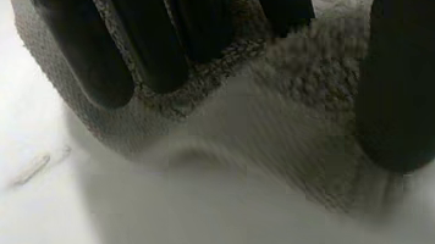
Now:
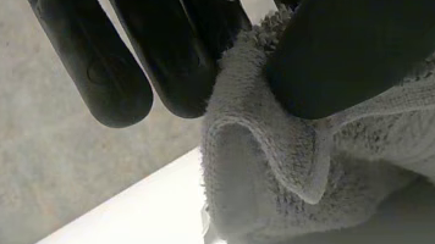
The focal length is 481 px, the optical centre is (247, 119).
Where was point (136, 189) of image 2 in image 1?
out of view
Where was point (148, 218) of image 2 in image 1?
out of view
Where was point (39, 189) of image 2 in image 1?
out of view
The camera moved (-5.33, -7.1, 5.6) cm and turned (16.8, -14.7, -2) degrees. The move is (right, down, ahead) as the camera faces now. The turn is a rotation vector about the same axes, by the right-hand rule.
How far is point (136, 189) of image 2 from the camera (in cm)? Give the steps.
Match in image 1: out of view, so can't triangulate
Depth by eye ≈ 63.3 cm
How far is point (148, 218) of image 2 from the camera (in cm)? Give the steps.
Match in image 1: out of view, so can't triangulate
Depth by eye ≈ 49.6 cm
